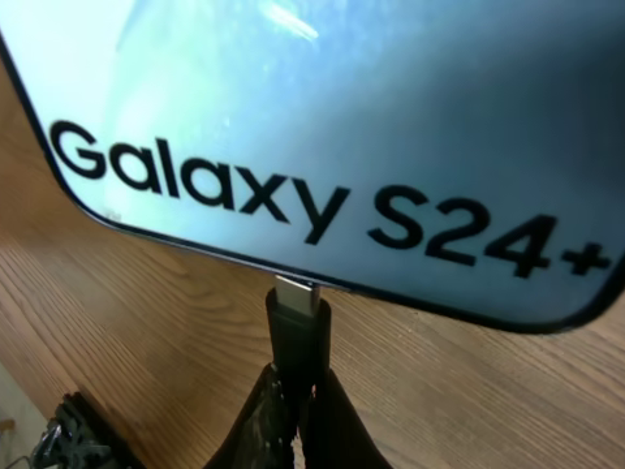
Work out which of the point at [434, 64] and the point at [568, 405] is closer to the camera. Tell me briefly.
Answer:
It's the point at [434, 64].
What is the Euclidean distance between the point at [91, 176] and the point at [434, 64]? Give it in cm. Tell me briefly.
Answer:
4.6 cm or so.
Compute the depth of the point at [537, 351] in camera coordinates. Give it in cm. Tell me briefly.
Answer:
Close to 33.9 cm.
